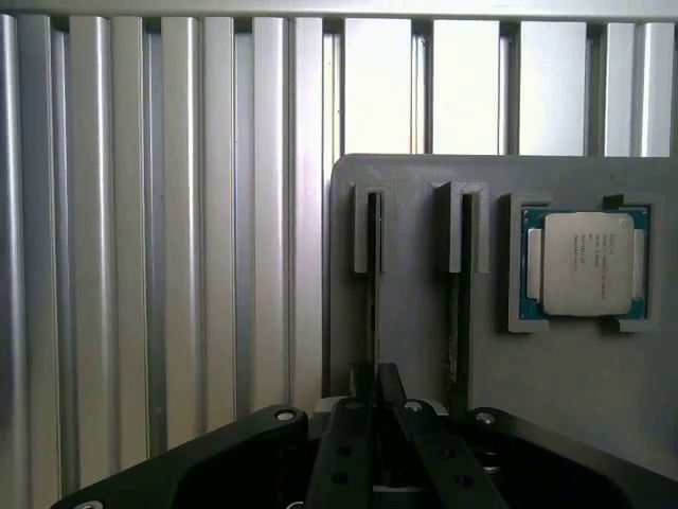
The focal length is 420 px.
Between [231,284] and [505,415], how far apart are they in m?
0.125

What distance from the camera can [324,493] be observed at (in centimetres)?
7.2

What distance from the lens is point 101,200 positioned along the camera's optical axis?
7.26 inches

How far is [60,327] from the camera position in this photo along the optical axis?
0.186 m

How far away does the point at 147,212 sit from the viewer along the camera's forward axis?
0.186m

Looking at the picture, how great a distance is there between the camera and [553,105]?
0.187 meters

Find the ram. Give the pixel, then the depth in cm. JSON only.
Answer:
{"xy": [372, 279], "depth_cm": 16.6}

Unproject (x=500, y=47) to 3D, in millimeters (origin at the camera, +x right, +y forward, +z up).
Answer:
(74, 189, 97)

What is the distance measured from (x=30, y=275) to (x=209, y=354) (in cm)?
8.8

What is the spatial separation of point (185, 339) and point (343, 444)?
4.68 inches

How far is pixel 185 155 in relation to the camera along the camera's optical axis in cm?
18.5

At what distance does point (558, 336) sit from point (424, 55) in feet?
0.457

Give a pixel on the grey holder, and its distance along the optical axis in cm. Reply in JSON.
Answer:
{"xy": [412, 319], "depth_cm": 18.1}

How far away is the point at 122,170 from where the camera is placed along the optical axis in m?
0.185

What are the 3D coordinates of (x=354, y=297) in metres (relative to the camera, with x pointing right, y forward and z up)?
(0.007, 0.183, -0.017)

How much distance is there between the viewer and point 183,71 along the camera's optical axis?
0.184 meters
